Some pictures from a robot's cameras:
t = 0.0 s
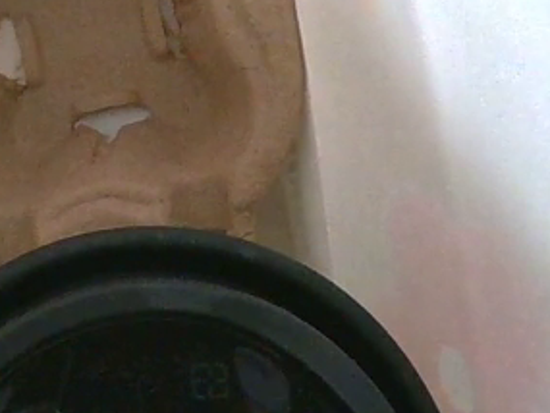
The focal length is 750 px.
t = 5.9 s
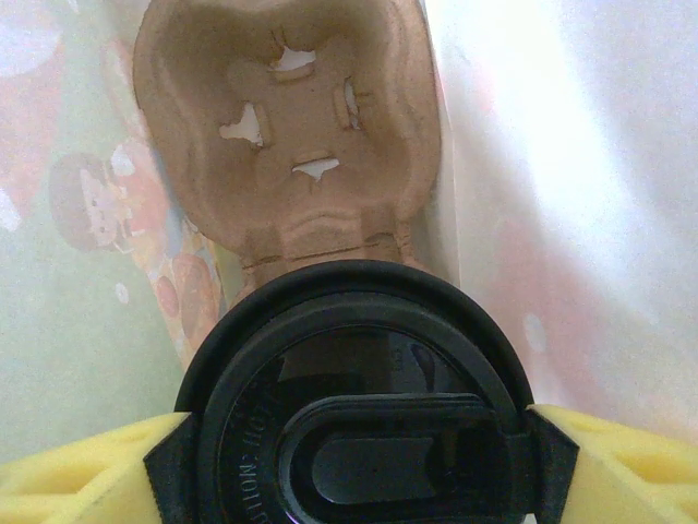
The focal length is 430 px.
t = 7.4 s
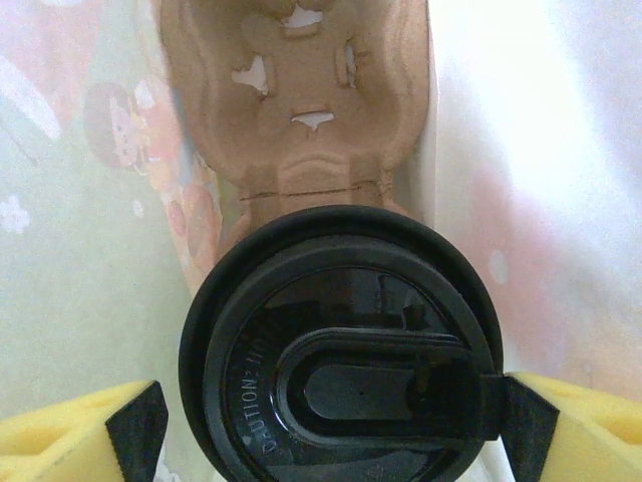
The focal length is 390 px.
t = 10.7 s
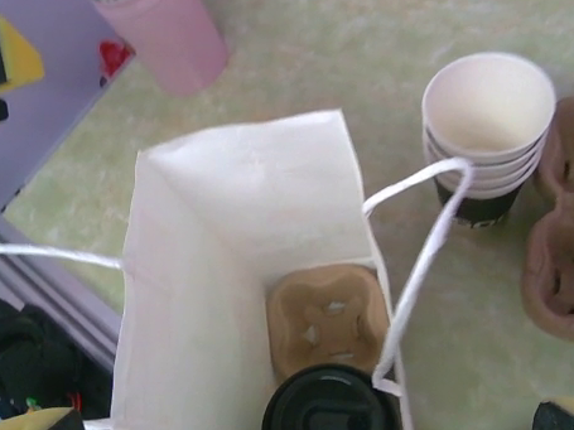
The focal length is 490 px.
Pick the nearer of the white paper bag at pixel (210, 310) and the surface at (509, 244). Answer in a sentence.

The closer one is the white paper bag at pixel (210, 310).

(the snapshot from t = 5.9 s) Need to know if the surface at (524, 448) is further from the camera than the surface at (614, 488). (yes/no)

yes

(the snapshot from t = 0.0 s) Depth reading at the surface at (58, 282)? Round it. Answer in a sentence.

Its depth is about 0.09 m.

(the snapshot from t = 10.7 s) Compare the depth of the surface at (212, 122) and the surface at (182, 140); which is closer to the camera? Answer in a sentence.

The surface at (182, 140) is nearer.

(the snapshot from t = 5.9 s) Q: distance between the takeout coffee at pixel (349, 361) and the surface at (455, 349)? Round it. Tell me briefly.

Estimated: 0.02 m.

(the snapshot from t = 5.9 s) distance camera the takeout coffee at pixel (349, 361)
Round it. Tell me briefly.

Depth: 0.09 m.

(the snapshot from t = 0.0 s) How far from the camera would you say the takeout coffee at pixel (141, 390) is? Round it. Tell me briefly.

About 0.09 m from the camera.

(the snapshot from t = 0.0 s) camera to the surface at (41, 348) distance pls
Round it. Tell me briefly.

0.08 m.

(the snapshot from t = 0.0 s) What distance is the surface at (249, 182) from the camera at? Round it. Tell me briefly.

0.18 m from the camera.

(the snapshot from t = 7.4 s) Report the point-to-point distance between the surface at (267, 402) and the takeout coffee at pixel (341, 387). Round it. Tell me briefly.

roughly 0.02 m

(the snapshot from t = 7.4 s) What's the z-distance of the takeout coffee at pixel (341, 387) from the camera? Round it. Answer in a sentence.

It's 0.09 m away.

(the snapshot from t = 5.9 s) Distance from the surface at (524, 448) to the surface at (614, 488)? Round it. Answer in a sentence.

My estimate is 0.03 m.

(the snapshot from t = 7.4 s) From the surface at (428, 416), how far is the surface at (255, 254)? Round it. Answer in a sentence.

The distance is about 0.06 m.

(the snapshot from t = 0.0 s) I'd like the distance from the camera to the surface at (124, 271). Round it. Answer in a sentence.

It's roughly 0.09 m from the lens.

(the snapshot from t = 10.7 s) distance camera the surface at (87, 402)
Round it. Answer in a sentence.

That's 0.50 m.

